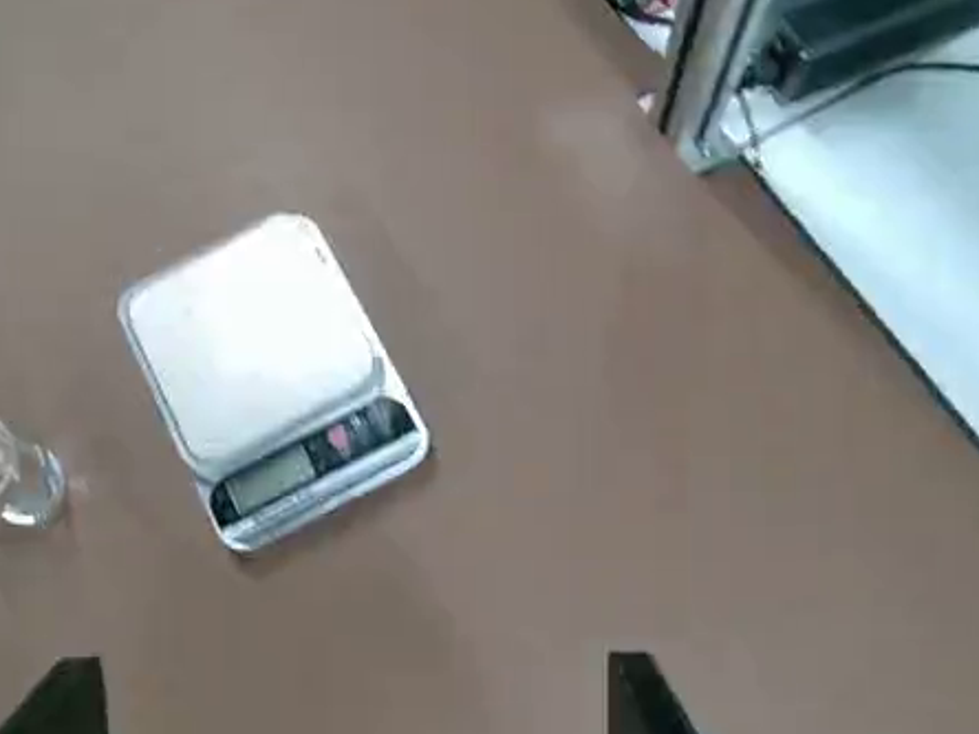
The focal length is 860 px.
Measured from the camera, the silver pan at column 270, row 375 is 55 centimeters away.
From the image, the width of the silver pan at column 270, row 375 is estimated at 15 centimeters.
